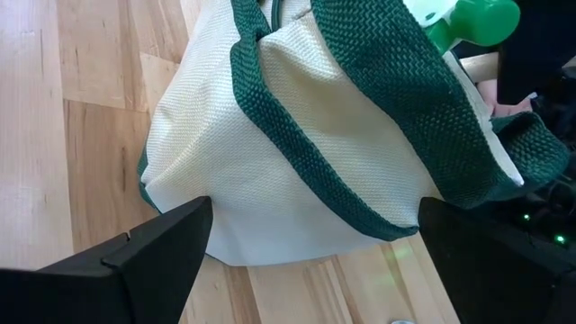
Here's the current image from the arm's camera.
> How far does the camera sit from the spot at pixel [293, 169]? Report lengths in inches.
3.7in
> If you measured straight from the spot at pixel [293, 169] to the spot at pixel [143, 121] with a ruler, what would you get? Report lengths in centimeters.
13.1cm
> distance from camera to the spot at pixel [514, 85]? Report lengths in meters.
0.166m
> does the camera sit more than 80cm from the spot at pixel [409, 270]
no
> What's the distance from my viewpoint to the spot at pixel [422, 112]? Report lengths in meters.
0.078m
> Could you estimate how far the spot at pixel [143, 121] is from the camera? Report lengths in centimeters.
18.1cm
